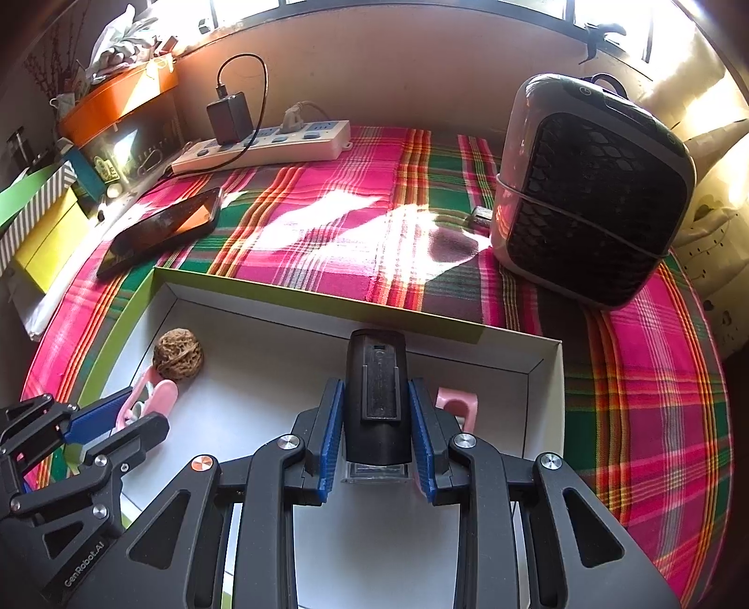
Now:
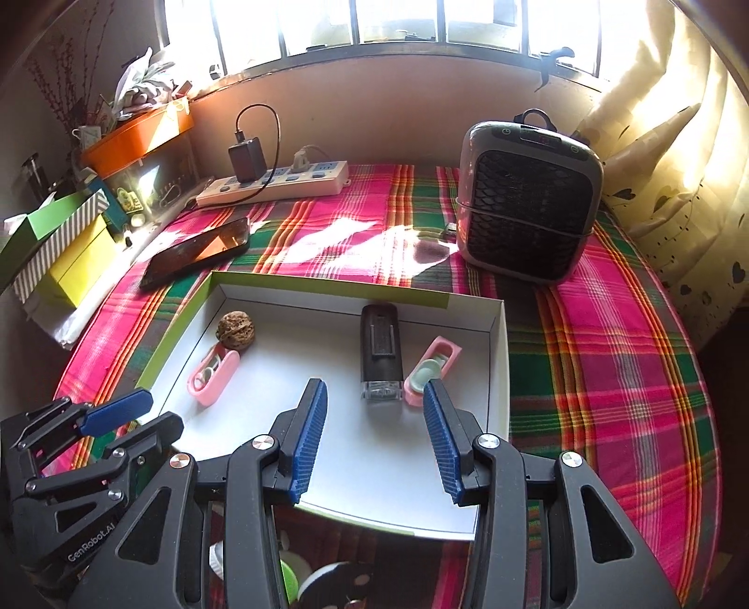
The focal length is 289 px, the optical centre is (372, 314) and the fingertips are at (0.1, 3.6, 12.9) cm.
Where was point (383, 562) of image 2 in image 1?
out of view
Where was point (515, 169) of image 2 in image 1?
[591, 147]
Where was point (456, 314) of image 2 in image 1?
[487, 352]
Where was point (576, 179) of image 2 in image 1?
[665, 177]
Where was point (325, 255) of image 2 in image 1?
[308, 240]
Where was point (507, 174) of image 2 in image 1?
[580, 151]
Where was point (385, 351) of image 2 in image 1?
[384, 412]
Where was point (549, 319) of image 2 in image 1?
[601, 359]
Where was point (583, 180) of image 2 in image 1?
[674, 180]
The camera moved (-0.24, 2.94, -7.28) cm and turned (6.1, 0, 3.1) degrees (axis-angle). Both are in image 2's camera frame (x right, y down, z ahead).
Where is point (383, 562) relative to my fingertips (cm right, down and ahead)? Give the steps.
Match in image 1: out of view, so can't triangulate
Depth by eye ≈ 11.4 cm
Right of the camera ≈ 0.6 cm
Down from the camera ≈ 13.5 cm
Offset = (right, down, depth) - fingertips = (0.6, 13.5, 11.4) - (0.1, 3.6, 12.9) = (0.5, 9.9, -1.5) cm
Between the fingers? no
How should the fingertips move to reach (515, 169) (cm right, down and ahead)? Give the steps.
Match in image 1: (591, 147)
Lens distortion: too large to triangulate
Depth by eye ≈ 16.8 cm
Right of the camera ≈ 10.2 cm
Down from the camera ≈ -10.3 cm
Offset = (right, down, depth) - fingertips = (10.2, -10.3, 16.8) - (0.1, 3.6, 12.9) = (10.1, -13.9, 3.9) cm
Between the fingers? no
